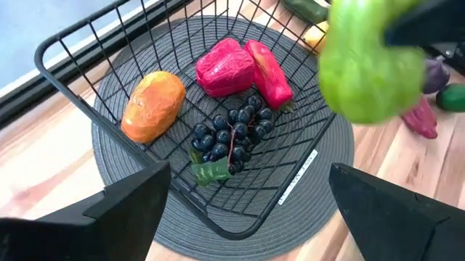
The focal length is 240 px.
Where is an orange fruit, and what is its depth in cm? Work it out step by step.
Location: (152, 105)
Edges: (130, 96), (175, 118)
Span in the image = sqrt((175 - 130)**2 + (118 - 96)**2) = 50 px
Physical span ~ 5.4 cm
Distance from the camera = focal length * physical span / span in the image = 240 * 5.4 / 50 = 25.9 cm
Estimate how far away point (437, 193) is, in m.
0.357
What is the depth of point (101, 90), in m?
0.306
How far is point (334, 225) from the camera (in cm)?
30.6
